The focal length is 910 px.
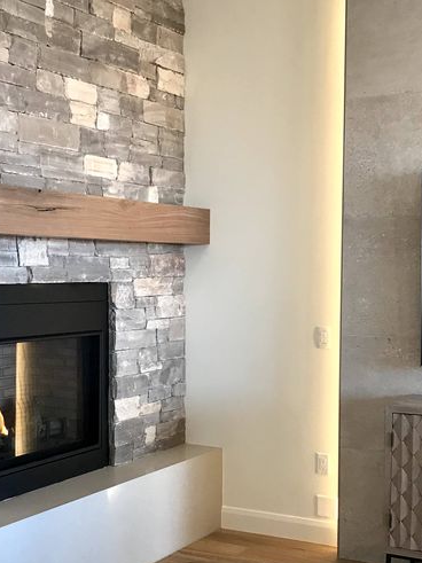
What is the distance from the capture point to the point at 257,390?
450 centimetres

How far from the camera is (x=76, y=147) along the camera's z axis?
3855 mm

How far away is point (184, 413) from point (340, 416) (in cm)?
96

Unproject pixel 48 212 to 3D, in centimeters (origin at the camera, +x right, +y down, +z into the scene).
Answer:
(-62, -26, 348)

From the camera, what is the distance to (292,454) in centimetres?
439

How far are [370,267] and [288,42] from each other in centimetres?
116

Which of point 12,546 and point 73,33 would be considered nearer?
point 12,546

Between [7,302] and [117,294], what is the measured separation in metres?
0.76

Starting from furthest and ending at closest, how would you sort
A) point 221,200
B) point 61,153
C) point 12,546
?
point 221,200
point 61,153
point 12,546

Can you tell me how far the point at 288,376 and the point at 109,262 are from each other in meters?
1.04

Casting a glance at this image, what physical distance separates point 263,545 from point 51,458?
46.1 inches

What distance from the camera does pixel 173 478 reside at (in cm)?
419

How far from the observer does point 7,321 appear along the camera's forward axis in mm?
3491

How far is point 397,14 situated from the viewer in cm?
398

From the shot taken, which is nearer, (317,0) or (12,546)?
(12,546)

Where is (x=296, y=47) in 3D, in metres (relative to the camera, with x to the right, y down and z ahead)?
(0.39, -1.07, 4.39)

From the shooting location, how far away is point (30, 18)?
3611 millimetres

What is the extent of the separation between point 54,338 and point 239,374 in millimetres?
1119

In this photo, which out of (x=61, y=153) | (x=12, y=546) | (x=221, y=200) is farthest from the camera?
(x=221, y=200)

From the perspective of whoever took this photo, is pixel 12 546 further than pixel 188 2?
No

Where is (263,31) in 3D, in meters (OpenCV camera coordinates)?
(0.24, -1.17, 4.48)

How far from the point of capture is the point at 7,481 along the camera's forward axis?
3.51 metres

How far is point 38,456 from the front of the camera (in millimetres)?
3780
